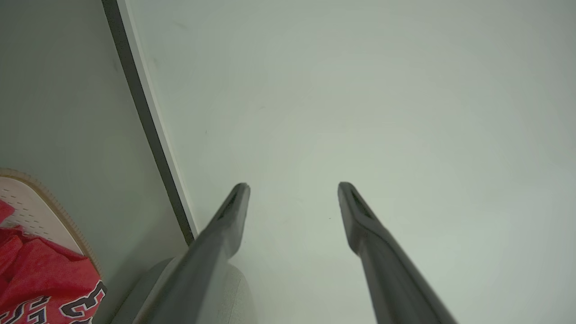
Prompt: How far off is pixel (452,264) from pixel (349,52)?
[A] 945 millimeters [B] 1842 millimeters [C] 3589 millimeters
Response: A

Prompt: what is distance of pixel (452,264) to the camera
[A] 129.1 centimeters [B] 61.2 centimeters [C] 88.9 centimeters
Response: C

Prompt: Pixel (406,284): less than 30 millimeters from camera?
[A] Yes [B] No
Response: B

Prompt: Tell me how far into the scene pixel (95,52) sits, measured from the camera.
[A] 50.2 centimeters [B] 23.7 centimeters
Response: A

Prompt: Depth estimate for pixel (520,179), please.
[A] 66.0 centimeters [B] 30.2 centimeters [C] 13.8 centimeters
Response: A

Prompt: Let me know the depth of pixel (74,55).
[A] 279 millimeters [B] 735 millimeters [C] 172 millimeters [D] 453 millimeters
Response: D

